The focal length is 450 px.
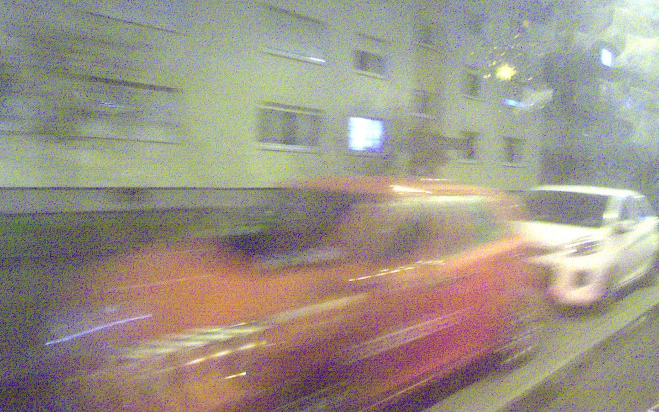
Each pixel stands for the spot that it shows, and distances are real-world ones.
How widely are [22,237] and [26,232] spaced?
1.21 feet

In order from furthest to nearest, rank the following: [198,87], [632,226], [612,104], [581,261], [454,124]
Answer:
1. [612,104]
2. [454,124]
3. [198,87]
4. [632,226]
5. [581,261]

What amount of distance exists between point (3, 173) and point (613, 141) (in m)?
41.6

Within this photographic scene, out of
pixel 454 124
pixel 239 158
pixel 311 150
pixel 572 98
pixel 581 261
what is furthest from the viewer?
pixel 572 98

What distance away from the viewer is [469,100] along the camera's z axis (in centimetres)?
2002

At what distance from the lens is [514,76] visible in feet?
74.3

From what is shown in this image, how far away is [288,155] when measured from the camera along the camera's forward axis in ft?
45.7

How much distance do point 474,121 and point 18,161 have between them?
17.3 m

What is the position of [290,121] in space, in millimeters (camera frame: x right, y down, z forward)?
(-1278, -2632, 14537)

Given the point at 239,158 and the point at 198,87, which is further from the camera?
the point at 239,158

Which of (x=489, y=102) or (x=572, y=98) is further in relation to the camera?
(x=572, y=98)

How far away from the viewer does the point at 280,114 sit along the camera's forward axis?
14275 mm

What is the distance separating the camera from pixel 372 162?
53.6ft

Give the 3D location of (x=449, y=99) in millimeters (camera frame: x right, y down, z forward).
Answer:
(4932, -4264, 19075)

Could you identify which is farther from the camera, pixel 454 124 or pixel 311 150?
pixel 454 124

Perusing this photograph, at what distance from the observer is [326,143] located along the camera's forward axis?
589 inches

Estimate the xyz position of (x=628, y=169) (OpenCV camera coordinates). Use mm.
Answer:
(25776, -3070, 41057)

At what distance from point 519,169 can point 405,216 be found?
22207 millimetres

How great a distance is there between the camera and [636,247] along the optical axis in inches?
250

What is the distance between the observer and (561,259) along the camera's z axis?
5.57 metres

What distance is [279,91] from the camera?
13.6 metres

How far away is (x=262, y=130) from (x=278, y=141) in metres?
0.60

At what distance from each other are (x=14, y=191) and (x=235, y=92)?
19.6 feet
